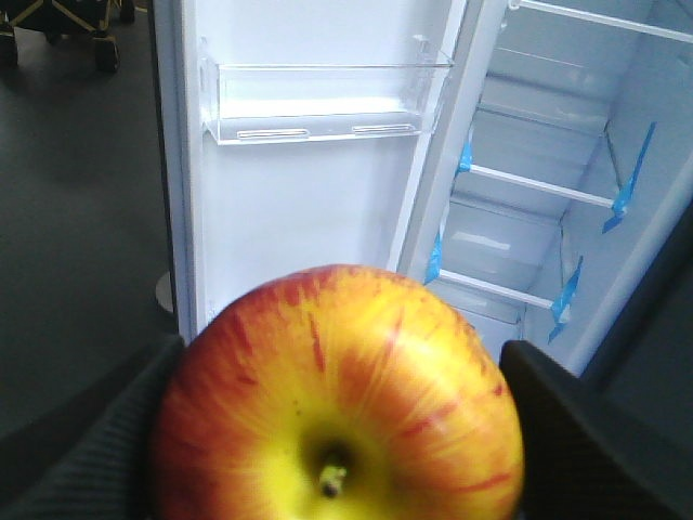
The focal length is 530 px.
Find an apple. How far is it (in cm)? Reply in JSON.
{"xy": [338, 395], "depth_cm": 8.7}
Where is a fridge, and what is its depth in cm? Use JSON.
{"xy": [492, 151], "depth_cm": 129.0}
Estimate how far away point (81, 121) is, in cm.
277.3
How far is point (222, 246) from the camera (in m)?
0.735
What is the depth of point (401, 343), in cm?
8.9
